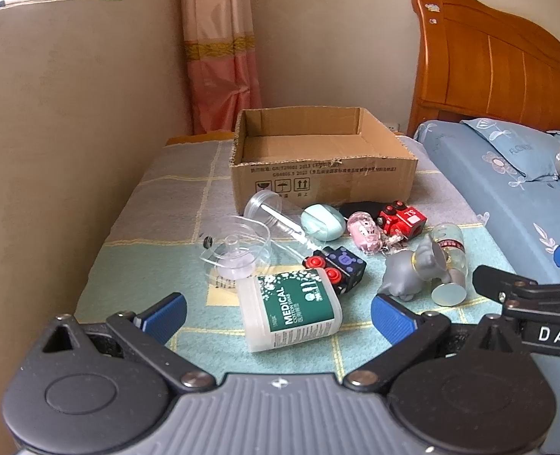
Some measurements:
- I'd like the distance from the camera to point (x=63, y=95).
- 28.8 centimeters.
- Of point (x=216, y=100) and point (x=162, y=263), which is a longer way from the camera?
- Point (x=216, y=100).
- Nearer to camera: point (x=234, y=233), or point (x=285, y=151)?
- Point (x=234, y=233).
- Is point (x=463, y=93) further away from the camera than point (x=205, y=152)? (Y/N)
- Y.
